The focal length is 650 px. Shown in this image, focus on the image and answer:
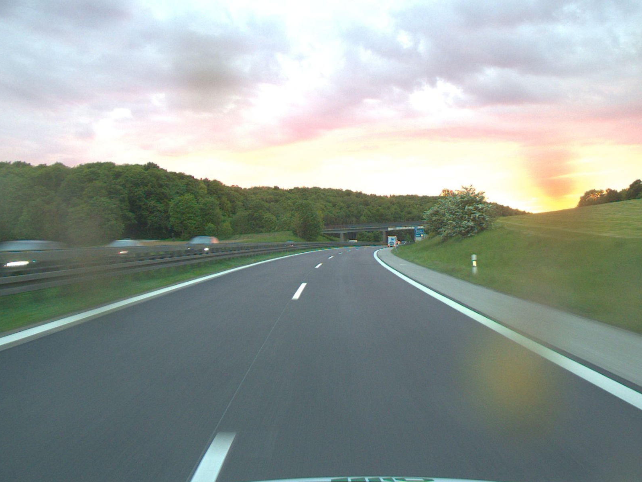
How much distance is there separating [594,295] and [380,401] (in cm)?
955

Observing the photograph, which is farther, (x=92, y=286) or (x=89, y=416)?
(x=92, y=286)

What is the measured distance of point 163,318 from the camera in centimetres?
1231

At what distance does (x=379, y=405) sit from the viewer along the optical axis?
19.6ft

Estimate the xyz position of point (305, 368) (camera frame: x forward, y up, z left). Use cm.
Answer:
(763, -143, 18)

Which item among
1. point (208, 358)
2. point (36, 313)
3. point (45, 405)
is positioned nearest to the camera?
point (45, 405)

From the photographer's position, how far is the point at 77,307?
1351cm

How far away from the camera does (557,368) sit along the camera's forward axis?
7628 millimetres

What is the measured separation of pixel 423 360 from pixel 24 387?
449 cm

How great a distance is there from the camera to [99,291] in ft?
52.0

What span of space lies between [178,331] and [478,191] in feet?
161

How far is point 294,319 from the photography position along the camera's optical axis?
12038 mm

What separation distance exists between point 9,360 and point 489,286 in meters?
15.6

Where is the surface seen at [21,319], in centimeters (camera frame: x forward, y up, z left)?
(1136, -129, 513)

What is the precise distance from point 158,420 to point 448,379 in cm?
313

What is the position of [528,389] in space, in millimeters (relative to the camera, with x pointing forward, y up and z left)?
(6592, -1456, -2134)

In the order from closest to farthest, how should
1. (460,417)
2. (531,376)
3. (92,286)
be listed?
(460,417) → (531,376) → (92,286)

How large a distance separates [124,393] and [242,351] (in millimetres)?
2483

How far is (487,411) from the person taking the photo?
5.78 m

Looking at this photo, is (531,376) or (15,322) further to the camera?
(15,322)

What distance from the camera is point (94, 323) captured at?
37.6 ft

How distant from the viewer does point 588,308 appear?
1353 cm
